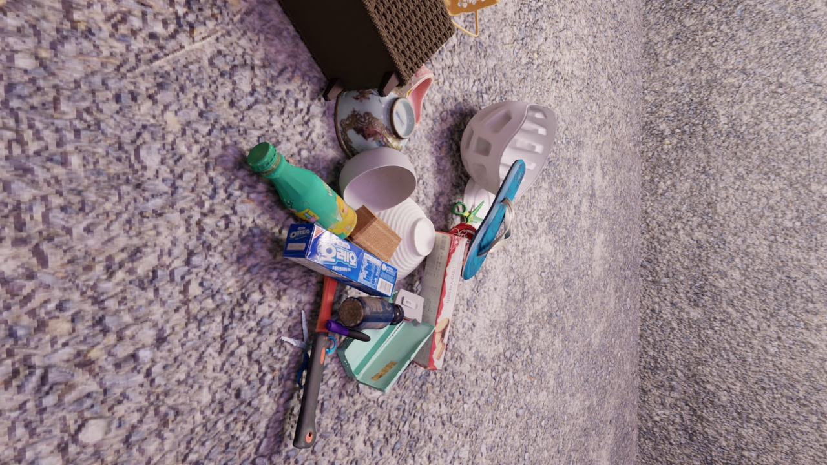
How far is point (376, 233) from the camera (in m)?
1.01
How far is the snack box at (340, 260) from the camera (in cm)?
95.9
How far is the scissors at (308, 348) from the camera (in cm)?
97.1
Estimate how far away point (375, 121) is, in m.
1.01
